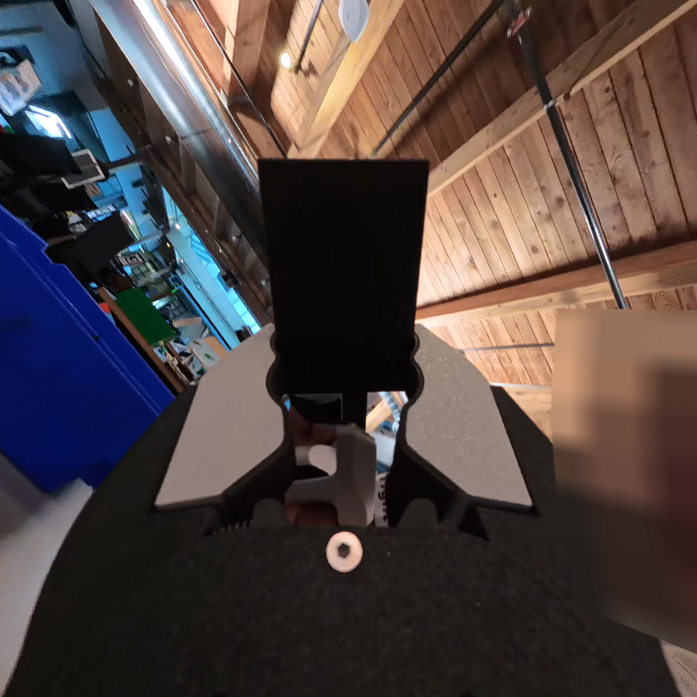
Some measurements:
(1) Range to pixel (569, 121)? I need it in feet. No need to be exact.
Solution: 6
(2) Taking 20 feet as the threshold, is pixel (429, 261) beyond it from the camera?
Solution: No
(3) Which is the closer of the two, pixel (444, 382) or pixel (574, 200)?
Solution: pixel (444, 382)
(4) Please report the distance between the lens and pixel (144, 80). I need it in feet. No need to be exact.
Solution: 12
(5) From the camera, how far is pixel (238, 197)? I need it in feet. No need to be exact.
Solution: 14
